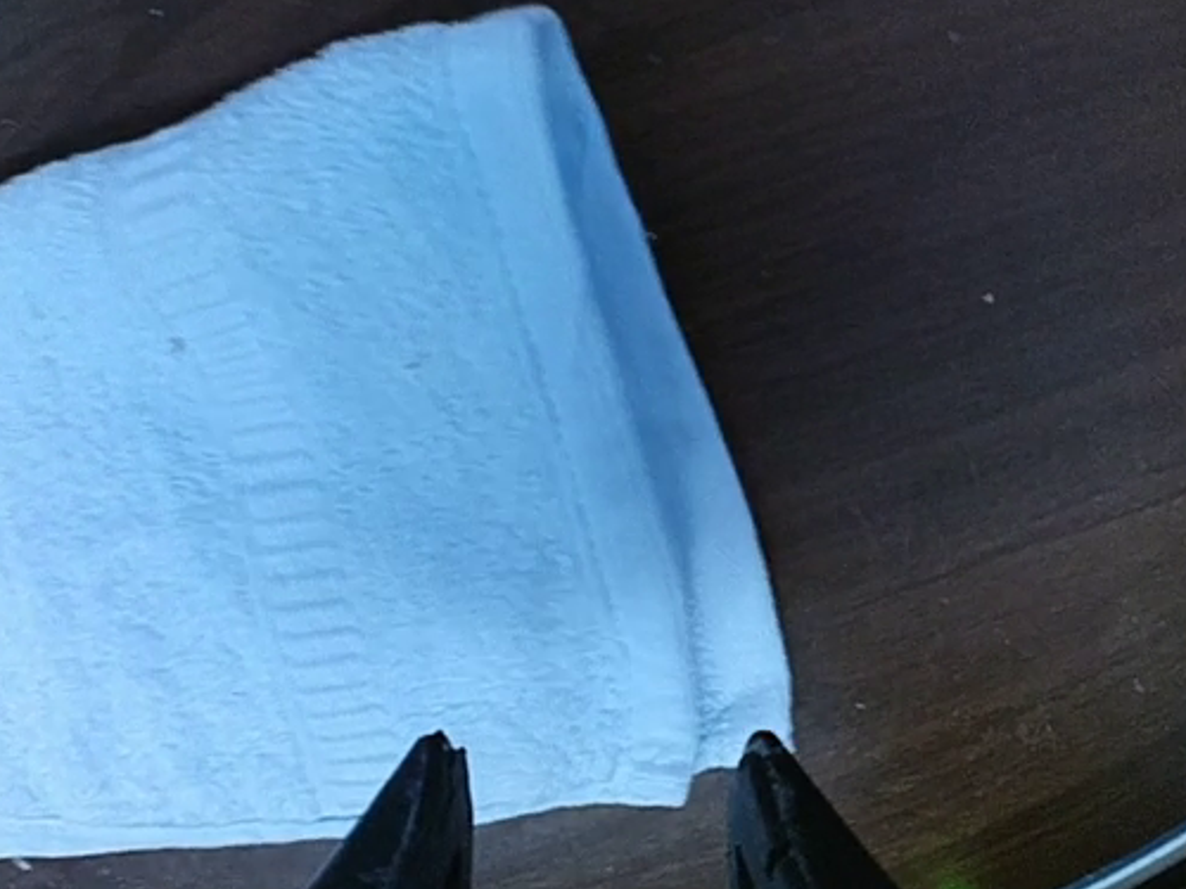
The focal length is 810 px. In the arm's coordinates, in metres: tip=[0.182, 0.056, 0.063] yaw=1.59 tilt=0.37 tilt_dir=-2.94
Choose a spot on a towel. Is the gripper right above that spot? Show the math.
Towel: pixel (269, 442)
Where the gripper would land: (613, 629)
Gap right in the picture ≈ -0.064 m
Gap up in the picture ≈ 0.034 m
Picture right, in the arm's axes = (cos(yaw), sin(yaw)) = (cos(1.59), sin(1.59)) = (-0.019, 1.000)
Picture up, in the arm's axes = (-sin(yaw), cos(yaw)) = (-1.000, -0.019)
Move = gap right × picture right + gap up × picture up = -0.064 × (-0.019, 1.000) + 0.034 × (-1.000, -0.019) = (-0.033, -0.065) m
Goal = tip + move = (0.182, 0.056) + (-0.033, -0.065) = (0.149, -0.009) m
Distance to move = √((-0.033)² + (-0.065)²) = 0.073 m
Lined up (within 0.02 m)? 0.073 ≥ 0.02, so no
